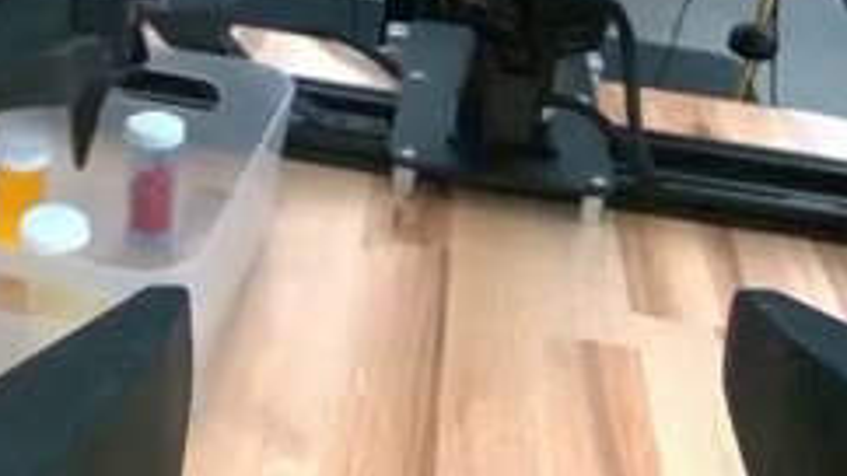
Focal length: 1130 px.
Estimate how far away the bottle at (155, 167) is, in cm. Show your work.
Physical size ≈ 6.4 cm
Edges: (155, 113), (155, 246)
Size in the image = 246 - 113 = 133 px
Distance from the camera = focal length × physical size / size in the image = 1130 × 6.4 / 133 = 54.4 cm
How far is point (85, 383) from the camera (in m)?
0.082
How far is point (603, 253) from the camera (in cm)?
60.7
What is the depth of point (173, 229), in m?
0.548
